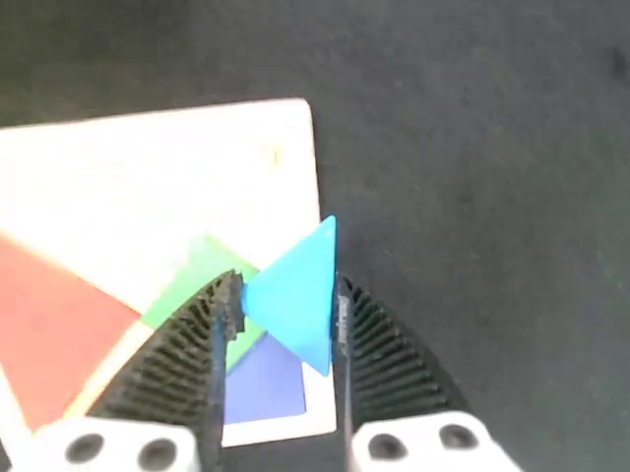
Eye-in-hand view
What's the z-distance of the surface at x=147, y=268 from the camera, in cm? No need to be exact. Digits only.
15

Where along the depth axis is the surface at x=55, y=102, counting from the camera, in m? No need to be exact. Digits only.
0.13

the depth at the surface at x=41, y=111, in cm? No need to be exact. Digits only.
13

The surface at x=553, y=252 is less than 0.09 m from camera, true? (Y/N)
N

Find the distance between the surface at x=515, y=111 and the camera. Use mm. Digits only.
150

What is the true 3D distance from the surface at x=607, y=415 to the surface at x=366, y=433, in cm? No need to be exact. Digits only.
19

